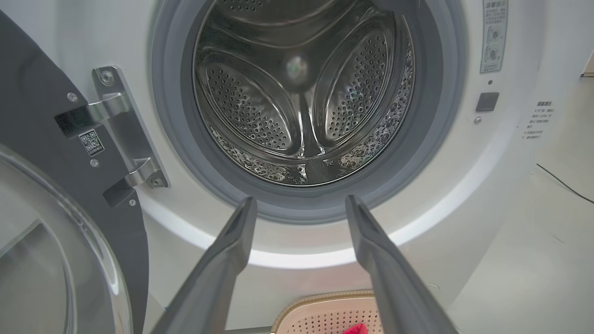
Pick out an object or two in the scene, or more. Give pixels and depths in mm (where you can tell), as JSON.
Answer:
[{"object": "drum", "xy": [301, 93]}, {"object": "door hinge", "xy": [121, 135], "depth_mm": 209}]

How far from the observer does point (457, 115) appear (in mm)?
245

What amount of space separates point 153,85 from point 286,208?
0.669ft

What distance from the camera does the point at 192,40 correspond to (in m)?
0.20

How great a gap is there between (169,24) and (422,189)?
1.079ft

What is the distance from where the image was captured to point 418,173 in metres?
0.28

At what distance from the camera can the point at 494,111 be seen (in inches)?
9.51

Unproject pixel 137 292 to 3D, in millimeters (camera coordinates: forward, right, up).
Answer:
(216, -156, -124)

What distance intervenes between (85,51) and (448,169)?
15.54 inches

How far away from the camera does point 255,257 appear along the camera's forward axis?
0.33m

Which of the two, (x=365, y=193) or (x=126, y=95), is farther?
(x=365, y=193)

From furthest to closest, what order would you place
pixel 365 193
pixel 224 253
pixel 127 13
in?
pixel 365 193 → pixel 127 13 → pixel 224 253

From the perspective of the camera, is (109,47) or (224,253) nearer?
(224,253)

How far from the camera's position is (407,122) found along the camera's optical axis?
276 mm

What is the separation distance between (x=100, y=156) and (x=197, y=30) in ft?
0.45

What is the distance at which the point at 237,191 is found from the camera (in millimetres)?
286

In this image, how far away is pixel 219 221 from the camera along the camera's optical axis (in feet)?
1.01

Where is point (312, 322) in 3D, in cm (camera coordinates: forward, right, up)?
(39.1, 2.6, -27.3)
